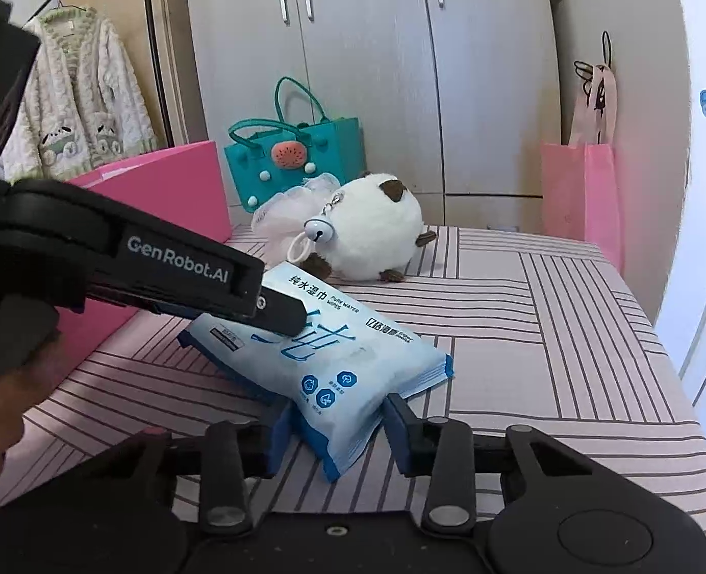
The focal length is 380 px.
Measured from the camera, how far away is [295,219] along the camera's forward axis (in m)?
0.294

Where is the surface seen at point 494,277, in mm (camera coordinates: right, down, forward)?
(109, -9, 280)

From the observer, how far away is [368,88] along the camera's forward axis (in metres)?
0.955

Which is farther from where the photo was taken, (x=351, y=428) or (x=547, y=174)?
(x=547, y=174)

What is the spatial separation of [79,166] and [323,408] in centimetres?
122.0

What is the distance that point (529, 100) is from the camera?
2.887 feet

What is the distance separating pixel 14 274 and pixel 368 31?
3.528ft

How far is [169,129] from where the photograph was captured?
0.869m

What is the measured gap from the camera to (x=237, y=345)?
17.3 cm

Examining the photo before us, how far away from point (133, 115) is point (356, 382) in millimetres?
1339

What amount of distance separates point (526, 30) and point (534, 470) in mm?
1122

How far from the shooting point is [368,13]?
849mm

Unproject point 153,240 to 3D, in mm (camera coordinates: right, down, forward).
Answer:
(-52, -13, 91)

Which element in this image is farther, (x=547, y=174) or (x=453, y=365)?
(x=547, y=174)

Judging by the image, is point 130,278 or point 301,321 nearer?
point 130,278

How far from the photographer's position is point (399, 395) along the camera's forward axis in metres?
0.155

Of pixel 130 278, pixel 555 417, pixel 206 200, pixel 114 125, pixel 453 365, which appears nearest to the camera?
pixel 130 278

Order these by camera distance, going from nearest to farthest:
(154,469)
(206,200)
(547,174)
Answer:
(154,469) → (206,200) → (547,174)

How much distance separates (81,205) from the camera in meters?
0.074

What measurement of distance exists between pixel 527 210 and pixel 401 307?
947 millimetres

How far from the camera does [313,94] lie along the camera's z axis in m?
0.986

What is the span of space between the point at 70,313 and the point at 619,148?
2.666 feet

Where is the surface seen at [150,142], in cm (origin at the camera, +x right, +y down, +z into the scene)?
(-69.1, -52.1, 112.7)
